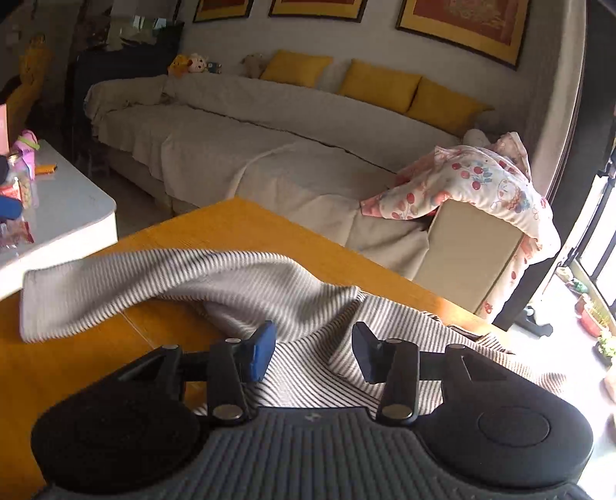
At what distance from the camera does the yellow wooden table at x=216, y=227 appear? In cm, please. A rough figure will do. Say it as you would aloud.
Thirty-five centimetres
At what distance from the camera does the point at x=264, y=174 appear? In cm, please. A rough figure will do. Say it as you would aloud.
Eighty-eight centimetres
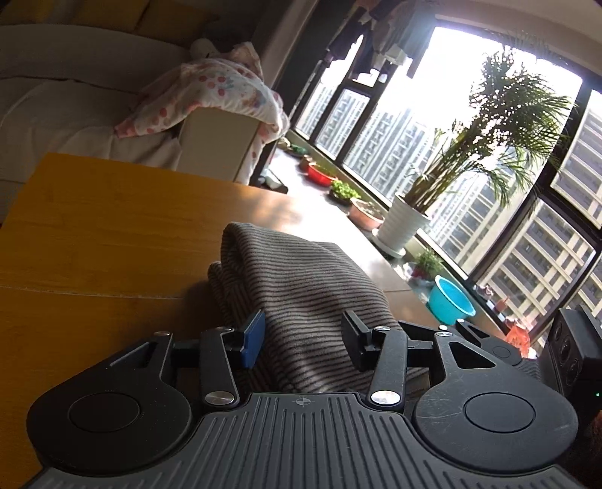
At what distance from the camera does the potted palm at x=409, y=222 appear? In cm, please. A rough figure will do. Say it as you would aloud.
One hundred ninety-two centimetres
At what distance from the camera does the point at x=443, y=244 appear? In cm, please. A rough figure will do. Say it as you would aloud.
Two hundred ten centimetres
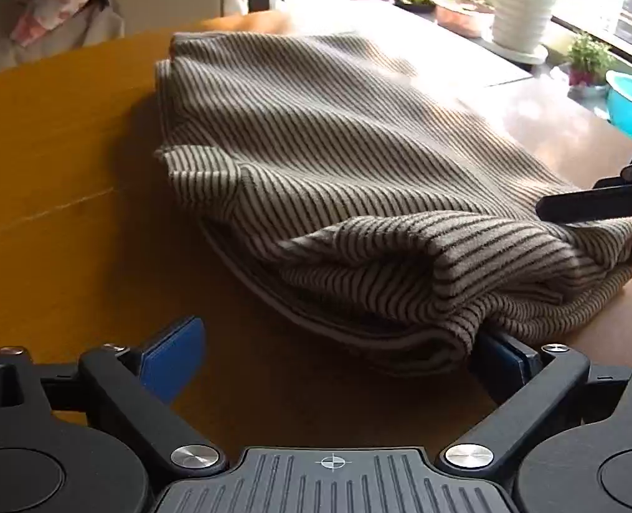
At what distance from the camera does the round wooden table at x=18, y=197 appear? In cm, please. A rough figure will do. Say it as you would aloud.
Twenty-five centimetres
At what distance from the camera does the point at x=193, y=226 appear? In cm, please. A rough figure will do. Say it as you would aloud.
Twenty-four centimetres
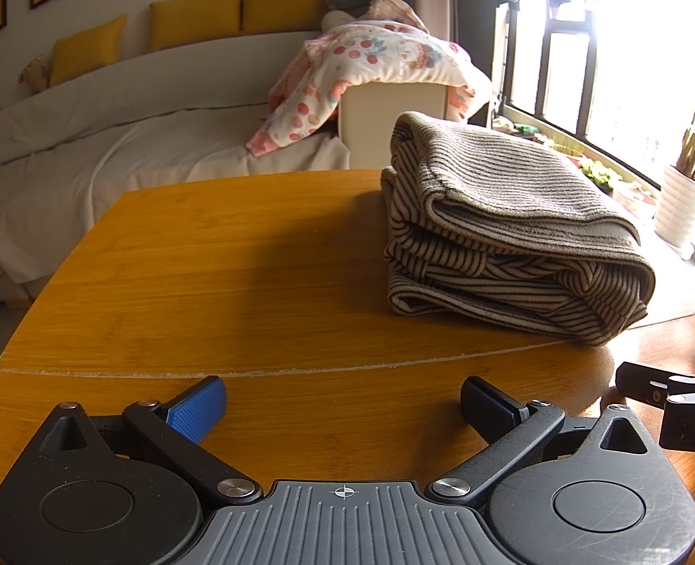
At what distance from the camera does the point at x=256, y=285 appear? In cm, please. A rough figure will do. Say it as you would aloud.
Twenty-two centimetres
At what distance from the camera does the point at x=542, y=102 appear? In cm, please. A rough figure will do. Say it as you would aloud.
Two hundred seventy-eight centimetres
